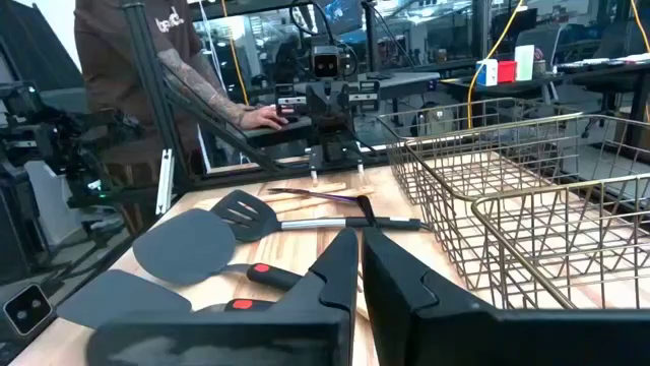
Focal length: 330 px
Q1. Is the handle at (x=267, y=275) positioned to the left or right of the gripper in this frame?
A1. left

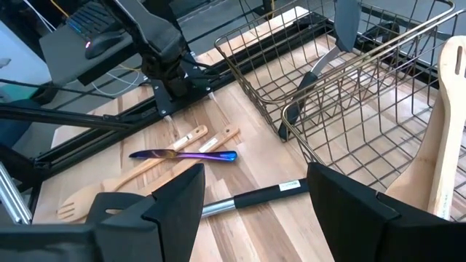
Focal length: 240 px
Q2. Is the black handle at (x=287, y=189) positioned to the left or right of the gripper in this frame?
A2. right

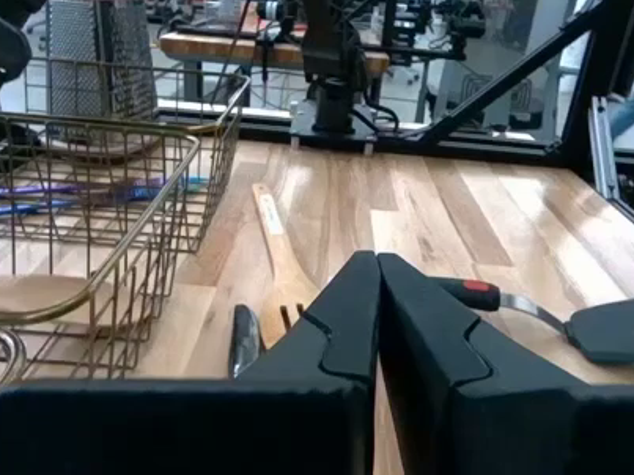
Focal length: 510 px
Q3. Is the handle at (x=474, y=293) positioned to the left or right of the gripper in this frame?
A3. right

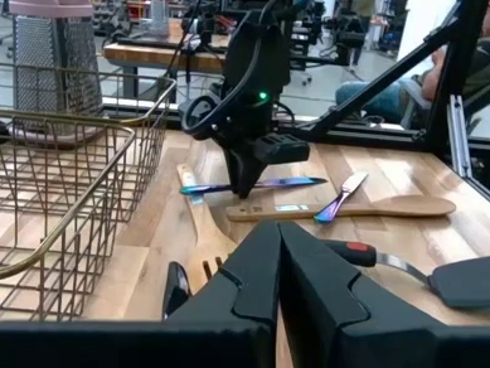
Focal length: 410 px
Q4. Is the handle at (x=355, y=252) positioned to the left or right of the gripper in this frame?
A4. right

